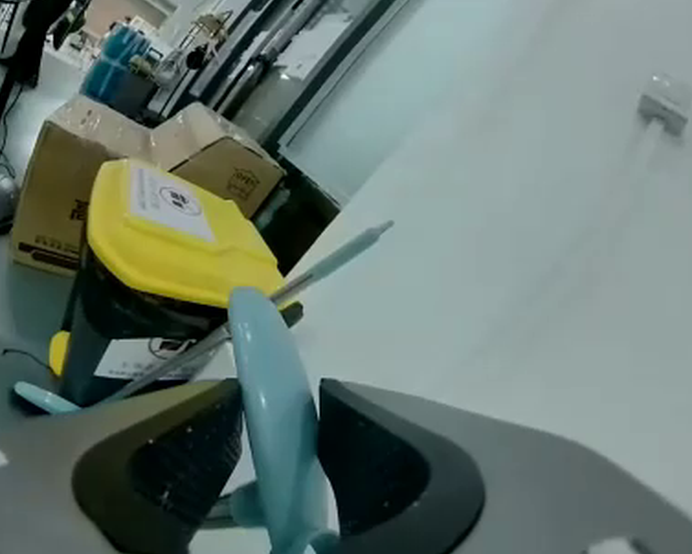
Query: i need the depth for the spot at (96, 76)
Answer in m.
Result: 1.735 m
Query: Need depth of the spot at (76, 323) from the camera. Answer in m.
Result: 0.344 m
Query: Am I right that the spot at (525, 292) is closer to the camera than the teal grip at pixel (263, 391), or not? Yes or no?
Result: no
Query: depth of the spot at (188, 136)
Answer in m.
Result: 0.728 m
